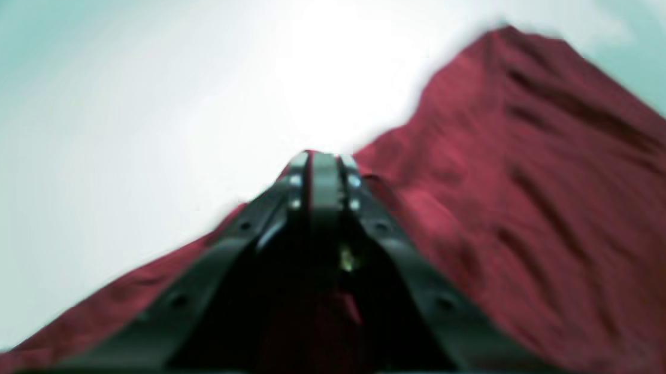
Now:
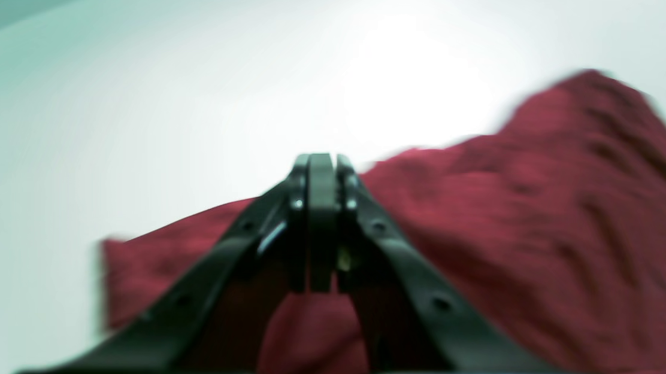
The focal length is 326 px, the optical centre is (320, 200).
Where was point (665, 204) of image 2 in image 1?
[597, 159]
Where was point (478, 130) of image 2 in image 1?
[390, 117]
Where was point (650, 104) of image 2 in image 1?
[561, 54]
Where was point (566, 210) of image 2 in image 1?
[497, 189]
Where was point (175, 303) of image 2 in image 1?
on the gripper
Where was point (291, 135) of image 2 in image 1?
[181, 170]
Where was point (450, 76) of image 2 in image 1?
[349, 65]
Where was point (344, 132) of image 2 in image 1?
[241, 153]
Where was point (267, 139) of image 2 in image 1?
[154, 181]
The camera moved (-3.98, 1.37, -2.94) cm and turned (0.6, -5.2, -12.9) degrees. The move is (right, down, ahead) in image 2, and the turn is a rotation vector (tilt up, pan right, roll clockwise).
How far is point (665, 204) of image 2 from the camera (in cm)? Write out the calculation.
Match in image 1: (597, 159)
Lens distortion: too large to triangulate
Depth by eye ≈ 20.3 cm
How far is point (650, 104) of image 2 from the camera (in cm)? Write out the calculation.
Match in image 1: (561, 54)
Lens distortion: too large to triangulate
Depth by eye ≈ 22.8 cm
